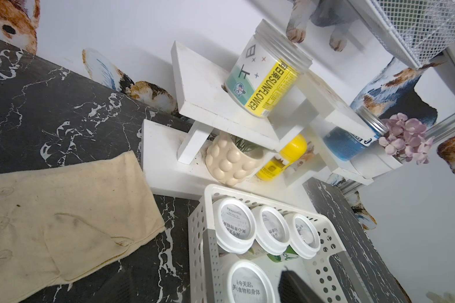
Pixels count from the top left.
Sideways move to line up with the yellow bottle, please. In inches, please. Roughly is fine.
Right 7 inches
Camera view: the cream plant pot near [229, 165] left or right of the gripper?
Right
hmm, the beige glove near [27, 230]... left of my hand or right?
Left
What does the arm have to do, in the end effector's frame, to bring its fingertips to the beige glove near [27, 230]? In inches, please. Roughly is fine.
Left 7 inches; down 2 inches; forward 3 inches
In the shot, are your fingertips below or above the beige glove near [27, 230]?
Below
